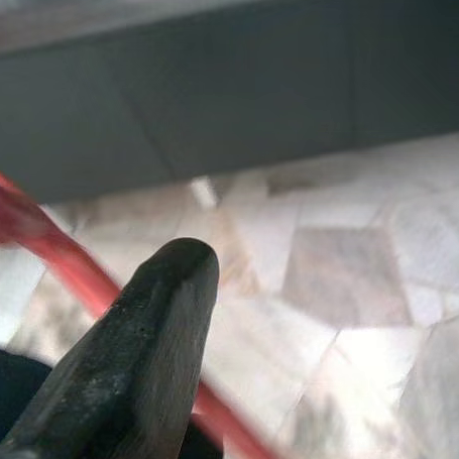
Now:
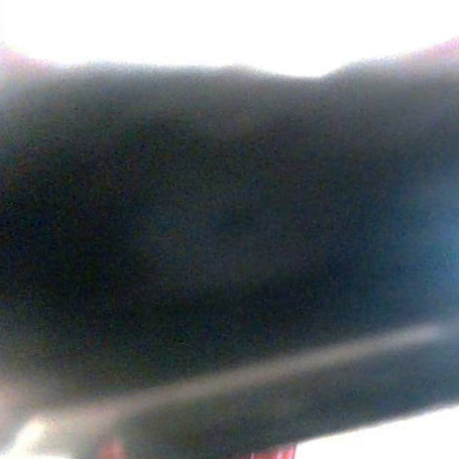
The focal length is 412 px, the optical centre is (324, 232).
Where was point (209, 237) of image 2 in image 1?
out of view
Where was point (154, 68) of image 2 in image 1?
out of view
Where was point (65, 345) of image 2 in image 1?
out of view
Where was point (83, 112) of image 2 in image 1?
out of view
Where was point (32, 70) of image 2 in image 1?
out of view
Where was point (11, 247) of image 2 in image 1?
out of view
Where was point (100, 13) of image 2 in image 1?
out of view
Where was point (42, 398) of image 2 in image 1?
out of view
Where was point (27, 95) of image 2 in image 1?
out of view
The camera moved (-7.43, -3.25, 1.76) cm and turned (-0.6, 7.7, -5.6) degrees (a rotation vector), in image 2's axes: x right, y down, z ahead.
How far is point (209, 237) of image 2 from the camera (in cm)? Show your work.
Same point in image 1: out of view, so can't triangulate
Depth ≈ 7.2 cm
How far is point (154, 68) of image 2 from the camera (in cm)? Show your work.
Same point in image 1: out of view, so can't triangulate
Depth ≈ 8.5 cm
